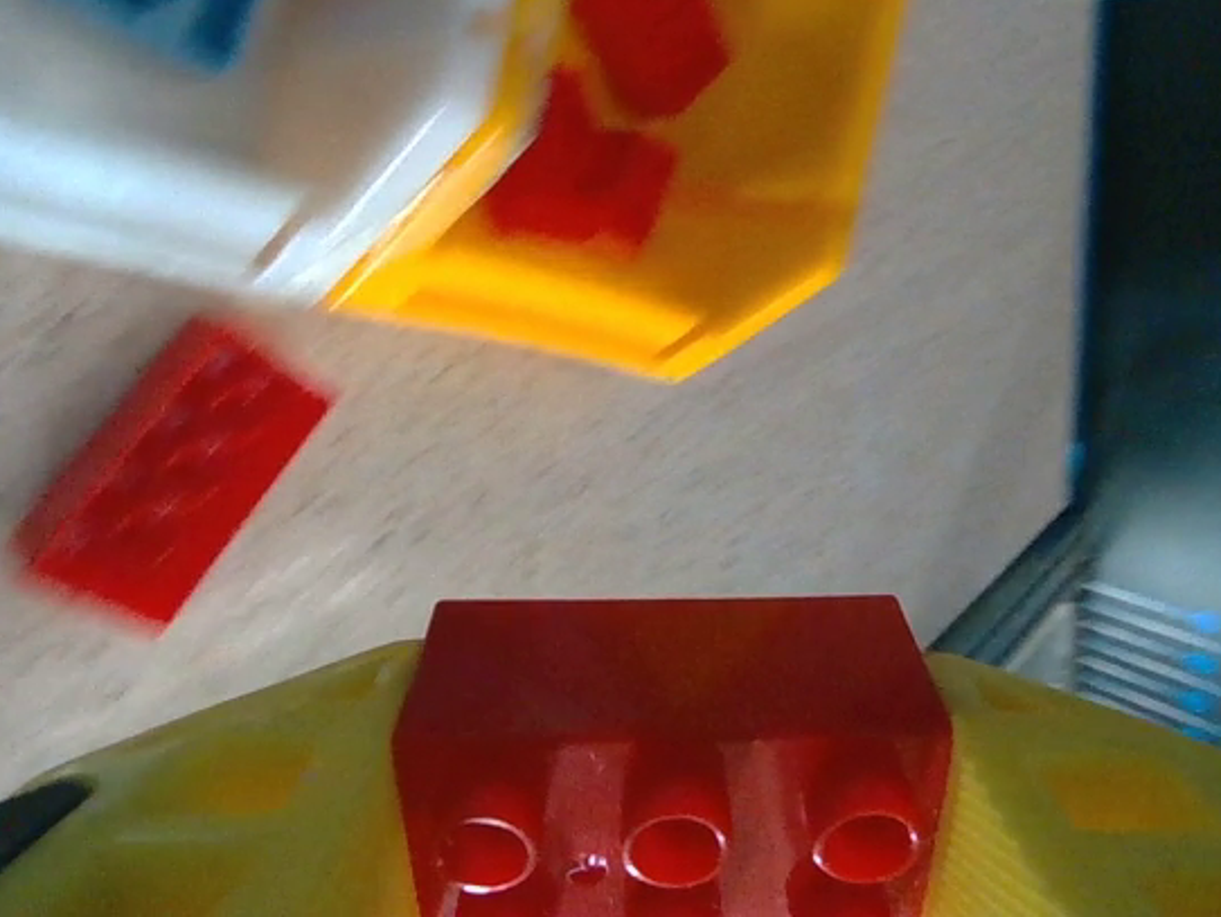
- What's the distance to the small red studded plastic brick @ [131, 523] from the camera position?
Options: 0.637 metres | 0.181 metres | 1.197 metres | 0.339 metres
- 0.181 metres
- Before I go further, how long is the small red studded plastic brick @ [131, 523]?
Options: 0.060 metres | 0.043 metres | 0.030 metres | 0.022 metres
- 0.060 metres
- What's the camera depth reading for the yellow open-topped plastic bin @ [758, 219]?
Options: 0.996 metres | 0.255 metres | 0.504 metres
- 0.255 metres
